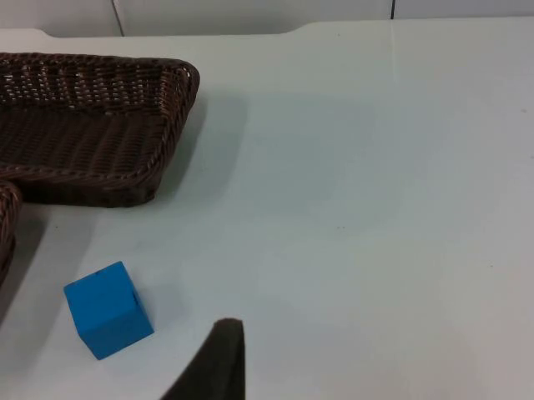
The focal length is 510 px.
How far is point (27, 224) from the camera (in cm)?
52.0
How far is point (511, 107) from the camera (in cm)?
57.6
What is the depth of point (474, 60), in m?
0.636
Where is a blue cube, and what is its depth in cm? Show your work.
Pixel: (110, 318)
Endpoints: (90, 275), (123, 347)
Span in the image = √((123 - 90)² + (347 - 275)²) = 79 px
Real span ≈ 6.5 cm
Depth = focal length · real span / span in the image = 510 · 6.5 / 79 = 42.0 cm
